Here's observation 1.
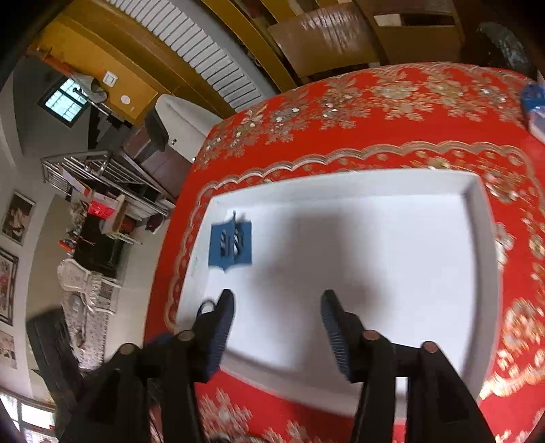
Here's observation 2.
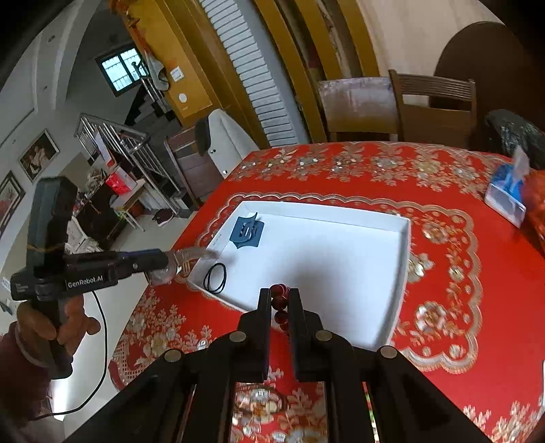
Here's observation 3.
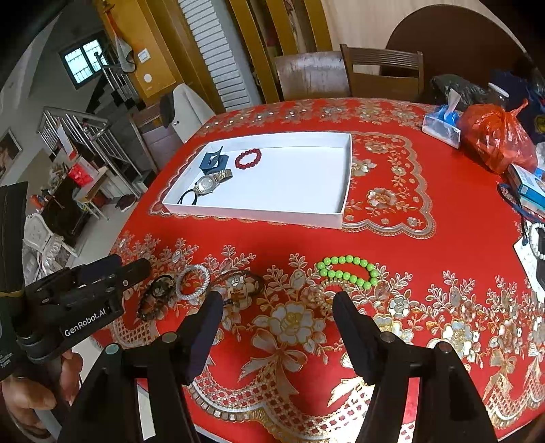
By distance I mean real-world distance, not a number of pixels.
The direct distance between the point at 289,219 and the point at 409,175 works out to 23.2 cm.
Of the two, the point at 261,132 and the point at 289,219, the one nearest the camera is the point at 289,219.
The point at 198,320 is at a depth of 9.2 cm.
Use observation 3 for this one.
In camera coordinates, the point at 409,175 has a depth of 30.0 cm.
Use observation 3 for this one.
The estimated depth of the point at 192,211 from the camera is 35.8 cm.
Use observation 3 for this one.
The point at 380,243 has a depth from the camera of 25.1 cm.
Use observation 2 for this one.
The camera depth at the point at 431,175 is 35.1 cm.
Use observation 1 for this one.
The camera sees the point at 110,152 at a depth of 135.7 cm.
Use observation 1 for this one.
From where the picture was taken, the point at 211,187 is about 37.9 cm away.
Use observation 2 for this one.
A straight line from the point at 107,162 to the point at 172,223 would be 158.8 cm long.
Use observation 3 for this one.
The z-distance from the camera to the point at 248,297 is 25.1 cm.
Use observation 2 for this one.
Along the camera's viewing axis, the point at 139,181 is 221.7 cm out.
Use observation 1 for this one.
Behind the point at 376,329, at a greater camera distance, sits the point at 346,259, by 3.9 cm.
